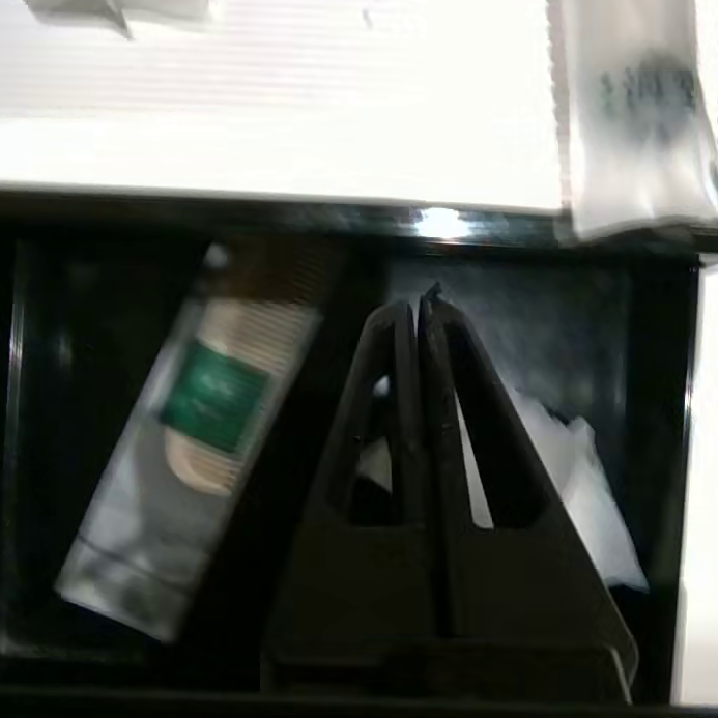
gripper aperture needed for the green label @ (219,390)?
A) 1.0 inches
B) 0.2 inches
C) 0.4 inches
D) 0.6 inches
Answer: A
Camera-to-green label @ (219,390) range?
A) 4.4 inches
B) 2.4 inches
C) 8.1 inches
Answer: C
